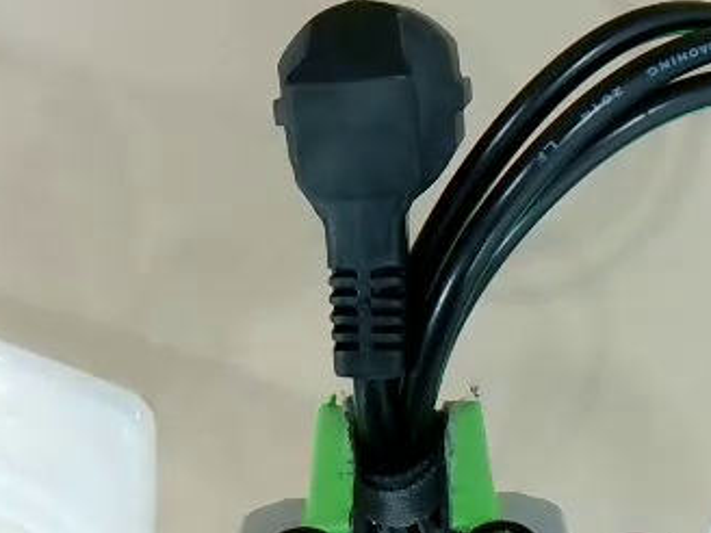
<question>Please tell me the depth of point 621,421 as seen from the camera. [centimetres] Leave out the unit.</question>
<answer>34.0</answer>
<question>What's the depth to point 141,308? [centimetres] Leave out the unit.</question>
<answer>35.4</answer>
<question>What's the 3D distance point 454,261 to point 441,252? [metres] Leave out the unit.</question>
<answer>0.003</answer>
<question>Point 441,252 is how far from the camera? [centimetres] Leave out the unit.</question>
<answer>13.5</answer>
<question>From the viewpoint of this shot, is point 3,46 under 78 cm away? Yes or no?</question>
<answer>Yes.</answer>
